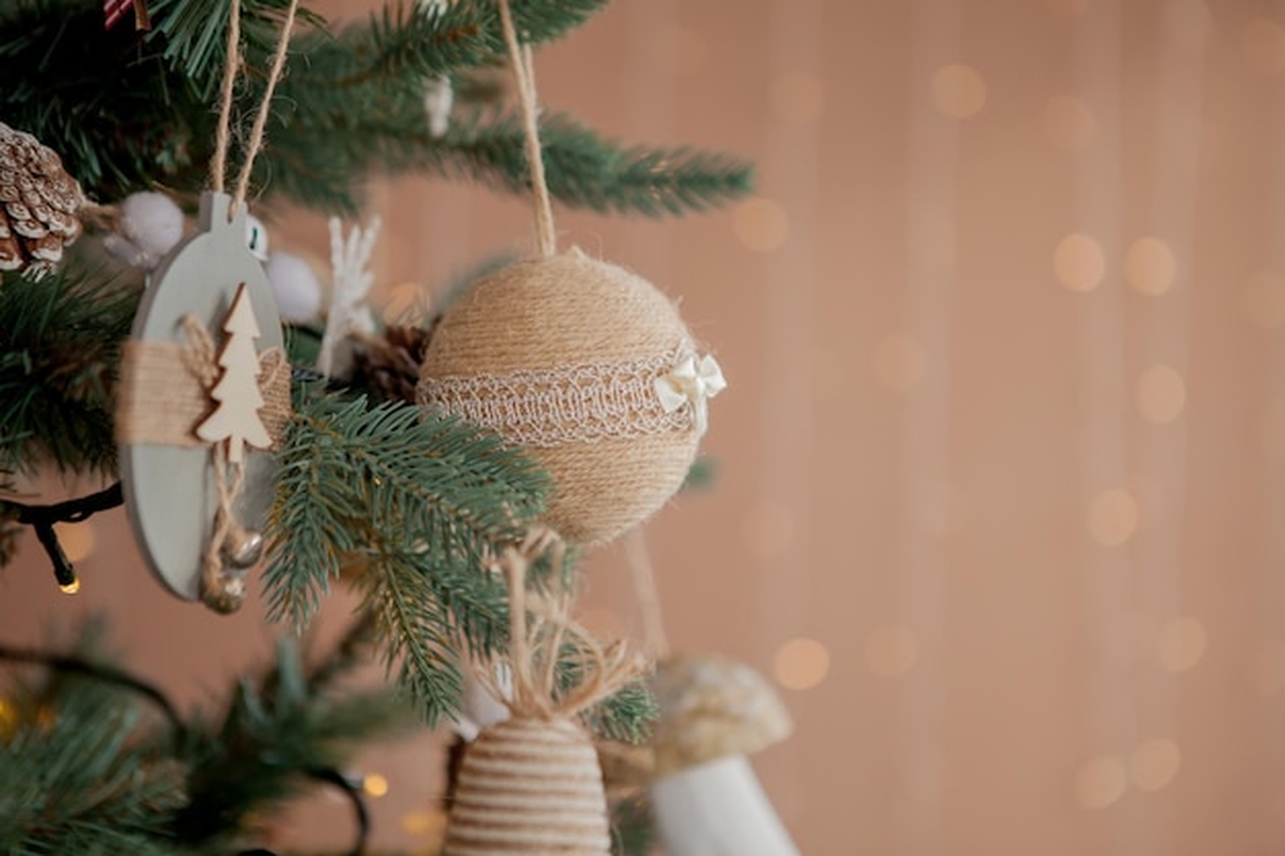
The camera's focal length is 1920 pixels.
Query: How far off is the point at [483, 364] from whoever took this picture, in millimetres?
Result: 540mm.
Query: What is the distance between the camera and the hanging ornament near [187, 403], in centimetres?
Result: 48.8cm.
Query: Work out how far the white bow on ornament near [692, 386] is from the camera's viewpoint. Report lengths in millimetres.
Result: 545mm.
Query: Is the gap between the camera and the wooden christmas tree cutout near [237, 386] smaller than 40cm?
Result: No.
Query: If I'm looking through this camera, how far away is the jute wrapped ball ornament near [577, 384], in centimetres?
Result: 53.5cm.
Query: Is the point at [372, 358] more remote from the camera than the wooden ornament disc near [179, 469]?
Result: Yes.
